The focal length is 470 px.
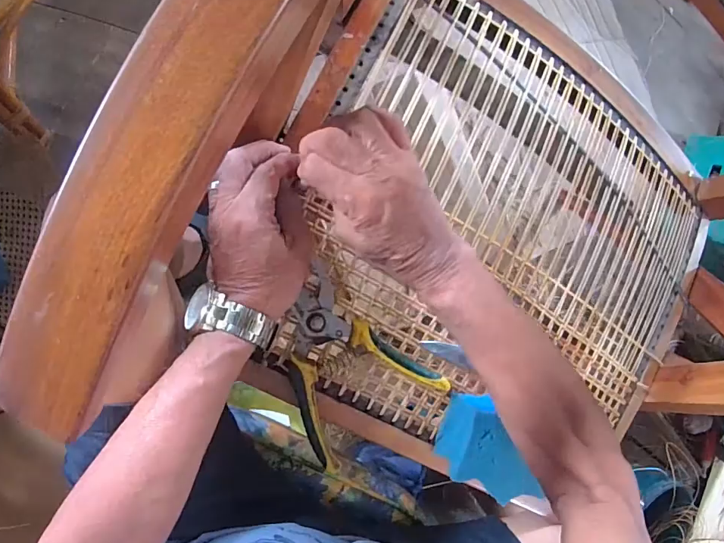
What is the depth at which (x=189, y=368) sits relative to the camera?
308 millimetres

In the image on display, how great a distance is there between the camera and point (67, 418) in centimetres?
11.6

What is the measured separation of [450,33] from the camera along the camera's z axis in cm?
40.6

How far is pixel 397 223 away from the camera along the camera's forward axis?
1.057ft

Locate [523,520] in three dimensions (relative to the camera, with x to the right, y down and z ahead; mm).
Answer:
(221, 299, 509)

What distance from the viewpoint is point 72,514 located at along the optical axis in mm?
229

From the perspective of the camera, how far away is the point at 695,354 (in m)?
0.953

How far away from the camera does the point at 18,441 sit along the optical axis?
25.71 inches

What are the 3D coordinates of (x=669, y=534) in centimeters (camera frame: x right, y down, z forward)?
(78.5, 55.6, 80.4)

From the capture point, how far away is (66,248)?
11.4 cm

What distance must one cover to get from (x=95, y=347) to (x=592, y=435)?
33.3 cm

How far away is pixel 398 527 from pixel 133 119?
53.5 cm

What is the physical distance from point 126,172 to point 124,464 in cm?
23.2

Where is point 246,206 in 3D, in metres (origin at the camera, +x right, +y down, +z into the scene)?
(-0.079, -0.047, 0.319)

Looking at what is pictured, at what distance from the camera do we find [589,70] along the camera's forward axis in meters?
0.435
